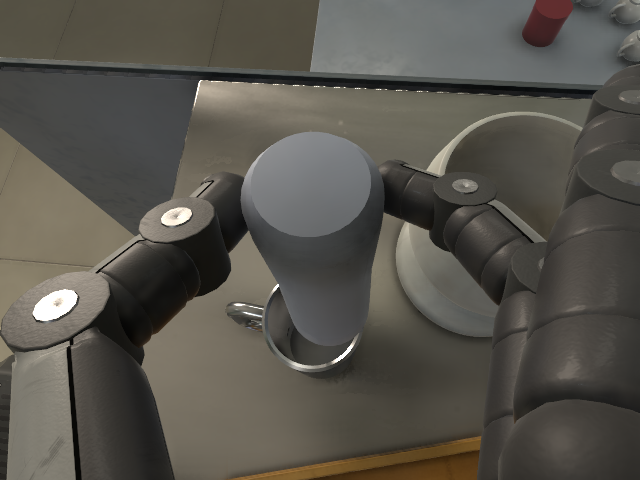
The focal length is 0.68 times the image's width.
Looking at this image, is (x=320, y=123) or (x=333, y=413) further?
(x=320, y=123)

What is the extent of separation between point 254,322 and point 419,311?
6.02 inches

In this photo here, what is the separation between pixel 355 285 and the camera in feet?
0.491

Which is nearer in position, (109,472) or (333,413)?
(109,472)

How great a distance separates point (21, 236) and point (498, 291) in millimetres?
1642

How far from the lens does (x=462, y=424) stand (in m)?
0.374

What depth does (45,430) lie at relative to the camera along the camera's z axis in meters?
0.067

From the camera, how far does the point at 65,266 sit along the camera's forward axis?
1.360 m

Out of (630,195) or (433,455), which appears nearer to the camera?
(630,195)

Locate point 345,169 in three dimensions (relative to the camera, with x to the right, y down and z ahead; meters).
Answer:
(0.007, -0.019, 0.116)

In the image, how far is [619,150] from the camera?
77 mm

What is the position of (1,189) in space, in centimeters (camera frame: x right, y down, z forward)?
(-106.5, -16.9, 147.0)

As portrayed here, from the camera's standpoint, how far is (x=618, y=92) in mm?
96

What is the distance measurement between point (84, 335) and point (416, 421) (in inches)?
13.70

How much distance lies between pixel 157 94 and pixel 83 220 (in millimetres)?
1025

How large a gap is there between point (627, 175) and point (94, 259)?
149.6 centimetres

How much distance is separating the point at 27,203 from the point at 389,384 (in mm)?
1491

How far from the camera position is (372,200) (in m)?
0.115

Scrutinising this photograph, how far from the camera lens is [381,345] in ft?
1.313

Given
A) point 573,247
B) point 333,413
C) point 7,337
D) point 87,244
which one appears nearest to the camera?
point 573,247

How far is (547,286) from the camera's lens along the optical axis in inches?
2.38

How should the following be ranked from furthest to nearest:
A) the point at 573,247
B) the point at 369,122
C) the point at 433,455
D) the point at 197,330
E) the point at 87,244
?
the point at 87,244 → the point at 369,122 → the point at 197,330 → the point at 433,455 → the point at 573,247

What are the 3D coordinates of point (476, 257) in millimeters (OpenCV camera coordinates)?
(36, 4, 101)
